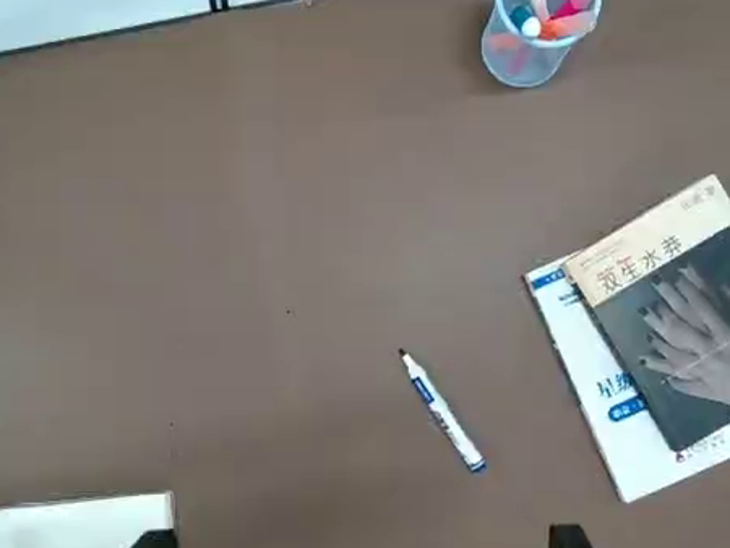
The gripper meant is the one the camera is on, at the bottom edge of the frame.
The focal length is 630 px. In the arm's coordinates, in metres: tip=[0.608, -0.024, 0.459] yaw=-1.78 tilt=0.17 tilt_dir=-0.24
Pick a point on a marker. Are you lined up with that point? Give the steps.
Marker: pixel (440, 411)
Where the gripper would land: (395, 390)
Error right in the image ≈ 0.043 m
Error up in the image ≈ -0.019 m
Image right, in the arm's axes = (cos(yaw), sin(yaw)) = (cos(-1.78), sin(-1.78)) = (-0.208, -0.978)
Image up, in the arm's axes = (-sin(yaw), cos(yaw)) = (0.978, -0.208)
Move = error right × image right + error up × image up = 0.043 × (-0.208, -0.978) + (-0.019) × (0.978, -0.208) = (-0.028, -0.038) m
New position = tip + move = (0.608, -0.024) + (-0.028, -0.038) = (0.580, -0.062) m
Length of the move = √((-0.028)² + (-0.038)²) = 0.047 m
Lined up (within 0.02 m)? 0.047 ≥ 0.02, so no
